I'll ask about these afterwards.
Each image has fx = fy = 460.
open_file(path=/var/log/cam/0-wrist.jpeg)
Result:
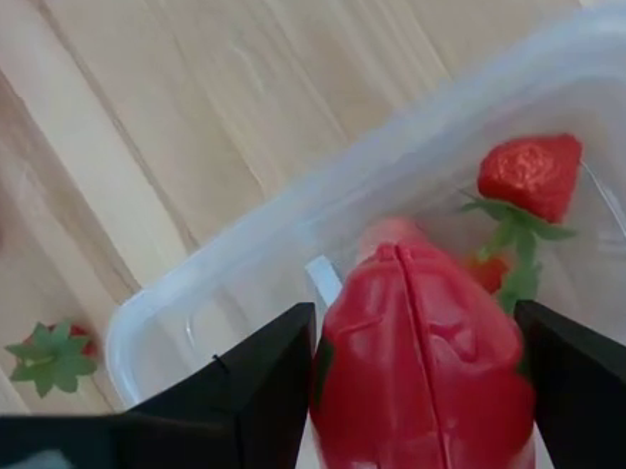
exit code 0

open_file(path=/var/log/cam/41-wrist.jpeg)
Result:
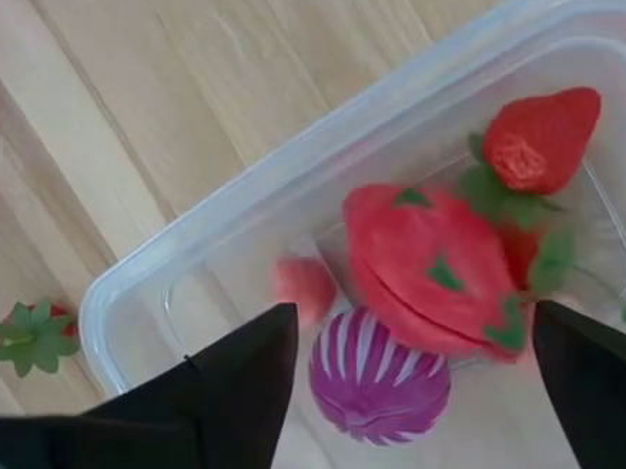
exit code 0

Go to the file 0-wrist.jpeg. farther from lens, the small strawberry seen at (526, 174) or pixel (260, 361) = small strawberry seen at (526, 174)
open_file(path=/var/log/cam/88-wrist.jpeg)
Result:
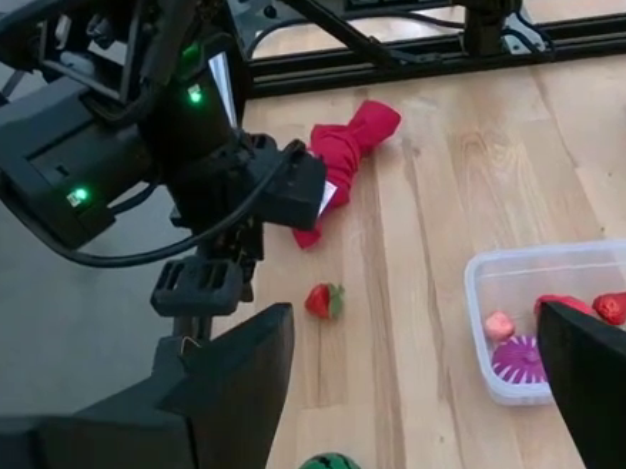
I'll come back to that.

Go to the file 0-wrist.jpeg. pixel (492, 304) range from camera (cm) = 8.5
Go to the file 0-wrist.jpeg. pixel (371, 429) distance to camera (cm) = 7.6
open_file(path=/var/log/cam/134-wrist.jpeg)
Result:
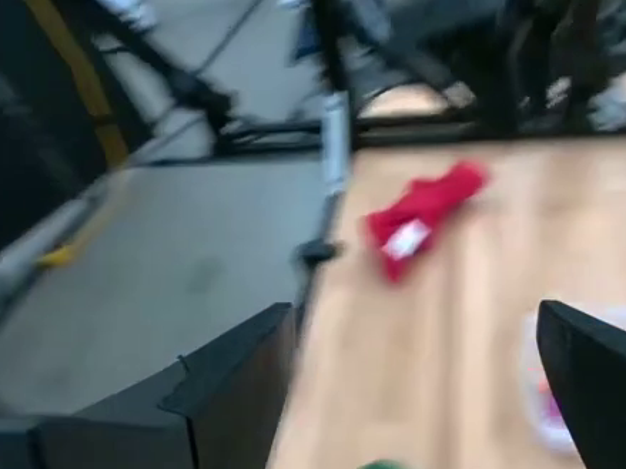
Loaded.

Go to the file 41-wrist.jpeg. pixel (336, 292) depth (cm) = 19.9
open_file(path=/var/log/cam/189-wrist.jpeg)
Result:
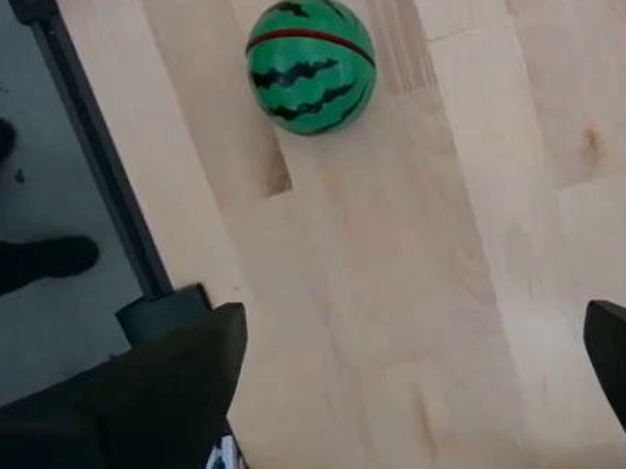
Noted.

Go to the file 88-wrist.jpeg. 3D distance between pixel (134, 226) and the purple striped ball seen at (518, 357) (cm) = 159.4
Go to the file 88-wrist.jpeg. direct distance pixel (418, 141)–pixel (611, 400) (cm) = 54.7
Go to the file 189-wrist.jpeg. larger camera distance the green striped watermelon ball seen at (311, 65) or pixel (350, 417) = pixel (350, 417)
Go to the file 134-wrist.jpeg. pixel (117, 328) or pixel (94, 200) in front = pixel (117, 328)
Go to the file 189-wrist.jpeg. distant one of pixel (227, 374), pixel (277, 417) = pixel (277, 417)
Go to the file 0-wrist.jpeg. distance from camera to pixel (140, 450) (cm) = 4.2
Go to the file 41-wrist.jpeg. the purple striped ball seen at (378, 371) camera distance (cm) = 15.8
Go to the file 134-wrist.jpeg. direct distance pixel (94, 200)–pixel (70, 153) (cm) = 24.3
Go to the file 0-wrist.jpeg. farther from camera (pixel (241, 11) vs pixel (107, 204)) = pixel (107, 204)
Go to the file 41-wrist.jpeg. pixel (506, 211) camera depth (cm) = 13.9
